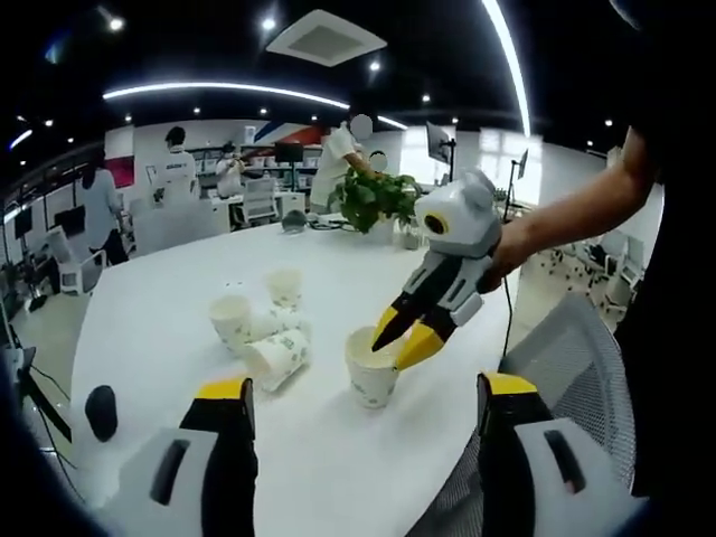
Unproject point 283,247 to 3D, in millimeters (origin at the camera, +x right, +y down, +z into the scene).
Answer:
(-306, -76, 872)

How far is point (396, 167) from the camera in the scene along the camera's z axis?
5918 mm

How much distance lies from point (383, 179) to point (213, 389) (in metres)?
0.89

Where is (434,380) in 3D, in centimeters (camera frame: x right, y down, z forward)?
(10.7, 17.1, 31.6)

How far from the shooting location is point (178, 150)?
60.96 inches

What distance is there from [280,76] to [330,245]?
3.87 metres

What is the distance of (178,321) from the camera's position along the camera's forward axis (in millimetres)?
386

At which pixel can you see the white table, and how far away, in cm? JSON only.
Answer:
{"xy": [168, 280], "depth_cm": 55.3}

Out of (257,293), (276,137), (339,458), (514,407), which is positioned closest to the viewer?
(514,407)

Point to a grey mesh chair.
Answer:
(559, 347)

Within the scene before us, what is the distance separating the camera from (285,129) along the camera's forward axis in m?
5.32

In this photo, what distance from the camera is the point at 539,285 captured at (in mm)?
2601

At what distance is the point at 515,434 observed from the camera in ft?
0.17

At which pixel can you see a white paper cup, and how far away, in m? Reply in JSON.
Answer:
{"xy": [373, 378], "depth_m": 0.242}

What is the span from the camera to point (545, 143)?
3692 millimetres

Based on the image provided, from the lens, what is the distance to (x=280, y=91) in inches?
124.65

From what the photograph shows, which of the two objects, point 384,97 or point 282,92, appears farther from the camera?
point 384,97

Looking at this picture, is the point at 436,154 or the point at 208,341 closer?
the point at 208,341

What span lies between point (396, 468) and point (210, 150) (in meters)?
5.74

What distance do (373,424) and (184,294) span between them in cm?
55.5

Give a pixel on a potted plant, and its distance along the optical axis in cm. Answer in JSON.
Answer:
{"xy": [375, 197], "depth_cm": 82.7}
